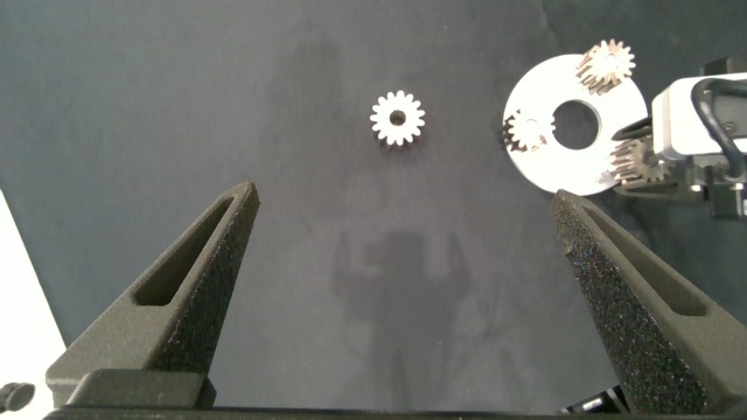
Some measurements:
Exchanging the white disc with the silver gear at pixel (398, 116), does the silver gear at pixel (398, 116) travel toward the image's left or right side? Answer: Right
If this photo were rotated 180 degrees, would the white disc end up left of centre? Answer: Yes
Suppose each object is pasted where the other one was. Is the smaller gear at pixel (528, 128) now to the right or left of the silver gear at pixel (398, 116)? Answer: Left
